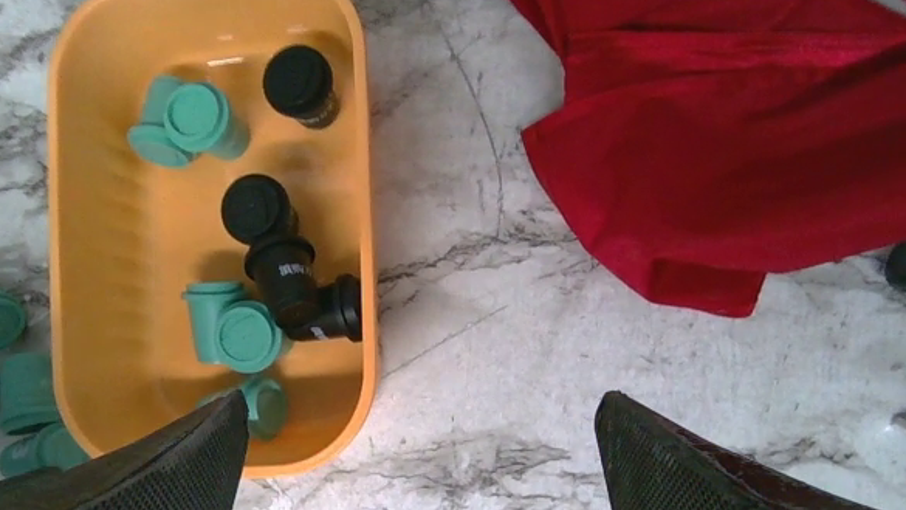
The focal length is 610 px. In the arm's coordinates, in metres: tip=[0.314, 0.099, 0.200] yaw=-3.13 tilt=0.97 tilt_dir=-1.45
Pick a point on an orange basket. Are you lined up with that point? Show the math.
Orange basket: pixel (140, 234)
Going straight down, the gripper lands at: (474, 400)
Gap right in the picture ~ -0.193 m
Gap up in the picture ~ 0.095 m
Picture right, in the arm's axes = (cos(yaw), sin(yaw)) = (cos(-3.13), sin(-3.13)) = (-1.000, -0.012)
Picture up, in the arm's axes = (-sin(yaw), cos(yaw)) = (0.012, -1.000)
Move = gap right * picture right + gap up * picture up = -0.193 * (-1.000, -0.012) + 0.095 * (0.012, -1.000) = (0.194, -0.093) m
Goal = tip + move = (0.314, 0.099) + (0.194, -0.093) = (0.508, 0.006) m
Distance to move = sqrt(0.194**2 + (-0.093)**2) = 0.215 m
Lined up (within 0.02 m)? 0.215 >= 0.02, so no
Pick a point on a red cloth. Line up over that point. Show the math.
Red cloth: pixel (731, 141)
Going straight down, the gripper lands at: (474, 400)
Gap right in the picture ~ 0.129 m
Gap up in the picture ~ 0.127 m
Picture right, in the arm's axes = (cos(yaw), sin(yaw)) = (cos(-3.13), sin(-3.13)) = (-1.000, -0.012)
Picture up, in the arm's axes = (-sin(yaw), cos(yaw)) = (0.012, -1.000)
Move = gap right * picture right + gap up * picture up = 0.129 * (-1.000, -0.012) + 0.127 * (0.012, -1.000) = (-0.127, -0.129) m
Goal = tip + move = (0.314, 0.099) + (-0.127, -0.129) = (0.187, -0.030) m
Distance to move = sqrt((-0.127)**2 + (-0.129)**2) = 0.181 m
Lined up already (within 0.02 m)? 0.181 >= 0.02, so no
